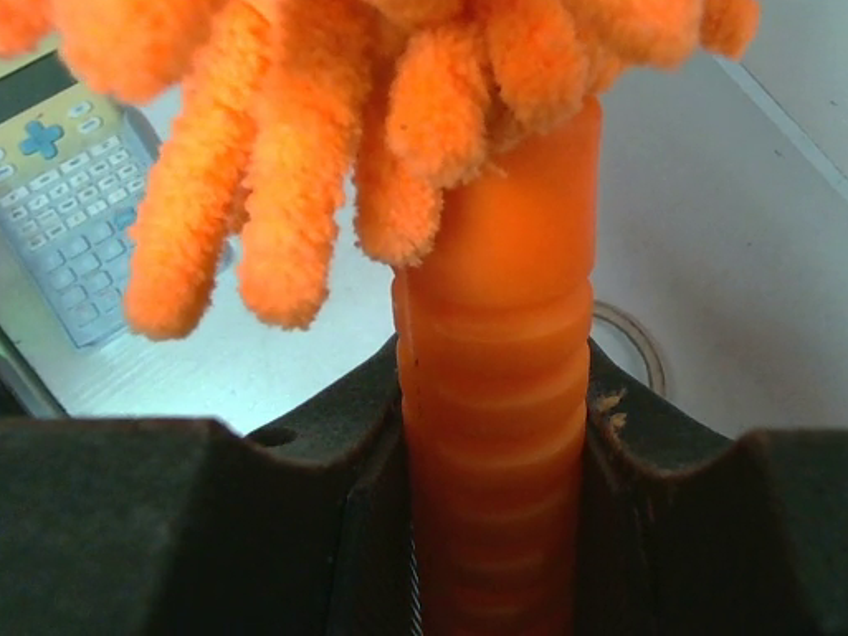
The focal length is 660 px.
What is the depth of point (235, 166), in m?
0.063
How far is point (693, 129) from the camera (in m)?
0.394
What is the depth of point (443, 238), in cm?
7.2
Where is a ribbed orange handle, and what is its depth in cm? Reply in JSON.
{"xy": [495, 313], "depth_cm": 7.5}
